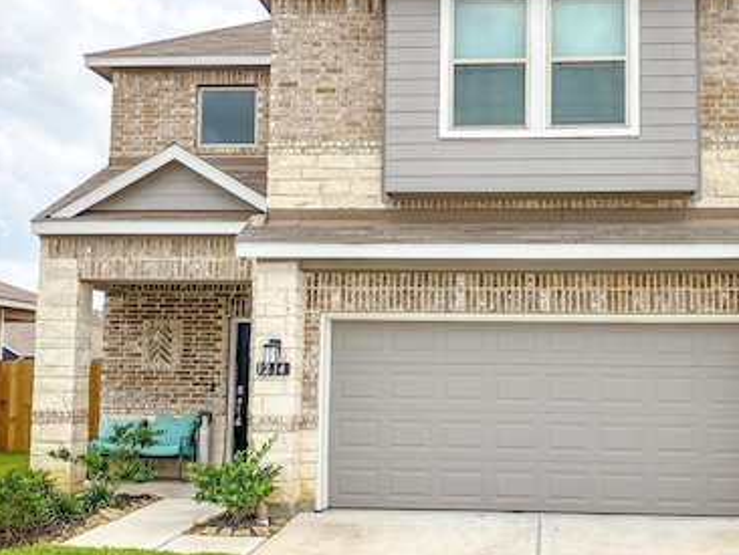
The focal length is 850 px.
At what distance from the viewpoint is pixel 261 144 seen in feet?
39.4

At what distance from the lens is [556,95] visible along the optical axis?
890cm

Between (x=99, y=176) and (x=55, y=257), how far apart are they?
6.04 ft

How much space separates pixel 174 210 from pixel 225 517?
143 inches

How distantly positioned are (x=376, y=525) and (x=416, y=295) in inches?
94.8

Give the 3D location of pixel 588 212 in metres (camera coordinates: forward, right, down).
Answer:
(8.94, 2.35, -0.70)

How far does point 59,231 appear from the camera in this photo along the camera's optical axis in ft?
34.2

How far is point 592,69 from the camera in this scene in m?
8.85

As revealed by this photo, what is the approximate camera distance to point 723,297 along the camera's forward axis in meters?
8.59

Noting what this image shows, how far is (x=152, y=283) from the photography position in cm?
1157

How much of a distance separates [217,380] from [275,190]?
358 centimetres

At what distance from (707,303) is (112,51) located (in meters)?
8.89

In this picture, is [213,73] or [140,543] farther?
[213,73]

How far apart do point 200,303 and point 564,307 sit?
5423 millimetres

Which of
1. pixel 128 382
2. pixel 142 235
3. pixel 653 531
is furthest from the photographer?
pixel 128 382

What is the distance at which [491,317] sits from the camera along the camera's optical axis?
9164 mm

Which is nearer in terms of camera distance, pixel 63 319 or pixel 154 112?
pixel 63 319

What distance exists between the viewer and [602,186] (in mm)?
8664

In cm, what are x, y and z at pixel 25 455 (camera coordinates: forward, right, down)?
(1628, -618, 321)

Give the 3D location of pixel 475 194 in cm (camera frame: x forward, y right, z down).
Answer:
(901, 113, -88)

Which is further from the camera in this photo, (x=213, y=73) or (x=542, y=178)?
(x=213, y=73)

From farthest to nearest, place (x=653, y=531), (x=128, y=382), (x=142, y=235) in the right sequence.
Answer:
(x=128, y=382) > (x=142, y=235) > (x=653, y=531)

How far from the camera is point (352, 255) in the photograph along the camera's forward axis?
29.3 ft
